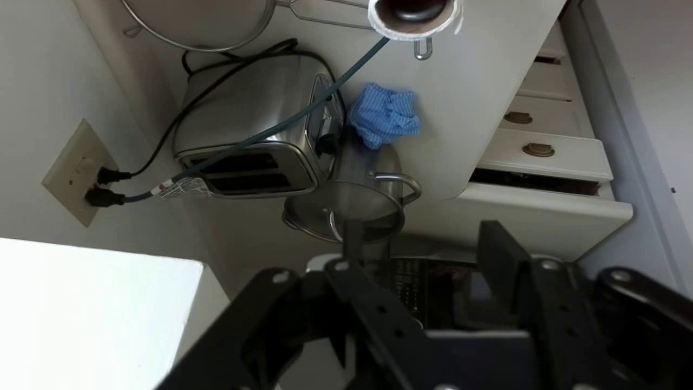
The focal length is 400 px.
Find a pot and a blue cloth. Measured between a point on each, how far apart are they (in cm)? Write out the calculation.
Pot: pixel (359, 195), depth ≈ 70.3 cm
Blue cloth: pixel (383, 118), depth ≈ 65.7 cm
Difference in the image plane ≈ 13.4 cm
Depth difference = 70.3 − 65.7 = 4.6 cm
Straight-line distance = √(difference in the image plane² + depth difference²) = √(13.4² + 4.6²) = 14.2 cm
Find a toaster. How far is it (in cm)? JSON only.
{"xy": [280, 167], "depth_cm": 58.6}
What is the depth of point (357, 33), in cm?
57.7
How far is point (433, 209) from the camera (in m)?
0.965
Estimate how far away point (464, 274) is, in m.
1.037
